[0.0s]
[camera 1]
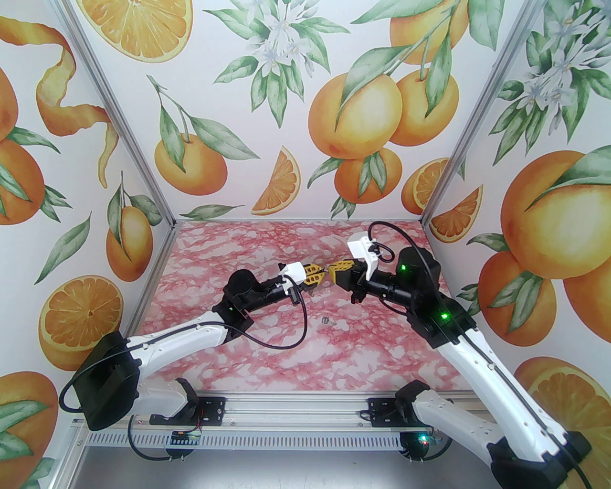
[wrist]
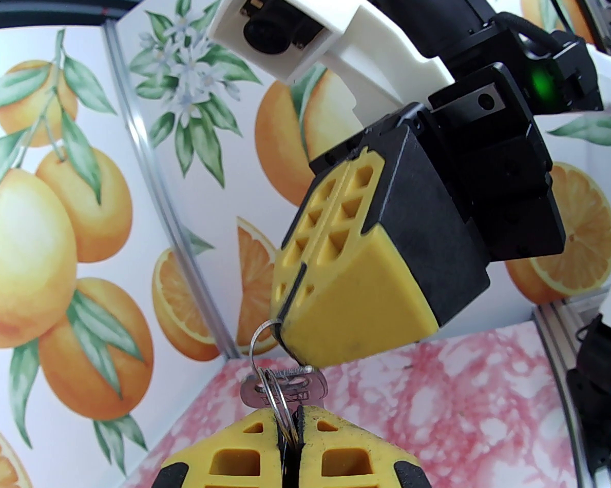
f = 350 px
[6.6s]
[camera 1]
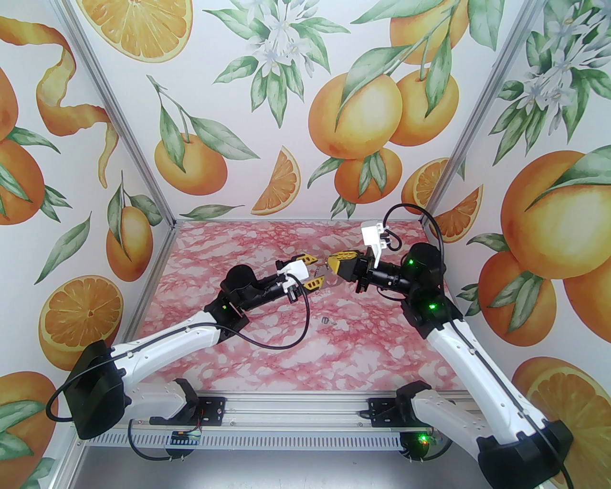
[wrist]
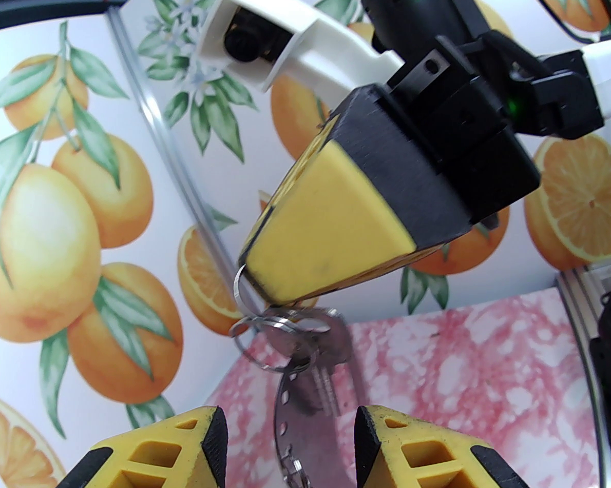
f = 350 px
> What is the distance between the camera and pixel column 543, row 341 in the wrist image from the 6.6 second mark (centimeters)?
around 43 cm
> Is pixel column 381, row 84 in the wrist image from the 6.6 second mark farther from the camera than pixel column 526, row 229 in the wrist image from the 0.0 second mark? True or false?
true
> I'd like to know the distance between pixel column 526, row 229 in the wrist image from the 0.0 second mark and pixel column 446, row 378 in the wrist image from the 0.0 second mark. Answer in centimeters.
around 49 cm
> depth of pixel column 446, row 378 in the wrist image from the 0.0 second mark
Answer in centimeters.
around 51 cm
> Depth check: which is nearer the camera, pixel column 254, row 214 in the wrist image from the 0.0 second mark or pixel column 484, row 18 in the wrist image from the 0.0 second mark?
pixel column 484, row 18 in the wrist image from the 0.0 second mark
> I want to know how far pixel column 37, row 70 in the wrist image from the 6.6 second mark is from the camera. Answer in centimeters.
around 45 cm
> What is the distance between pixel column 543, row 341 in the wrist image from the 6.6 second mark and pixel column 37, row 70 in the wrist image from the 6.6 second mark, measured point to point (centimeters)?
around 104 cm
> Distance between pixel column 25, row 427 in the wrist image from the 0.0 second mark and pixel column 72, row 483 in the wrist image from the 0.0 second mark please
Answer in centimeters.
around 13 cm
